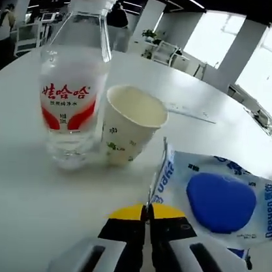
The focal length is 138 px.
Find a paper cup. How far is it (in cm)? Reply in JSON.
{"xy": [129, 123], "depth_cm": 11.4}
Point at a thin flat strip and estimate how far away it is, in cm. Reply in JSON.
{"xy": [192, 112], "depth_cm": 38.4}
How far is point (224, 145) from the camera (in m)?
0.330
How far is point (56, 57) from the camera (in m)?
0.060
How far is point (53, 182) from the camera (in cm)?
12.2
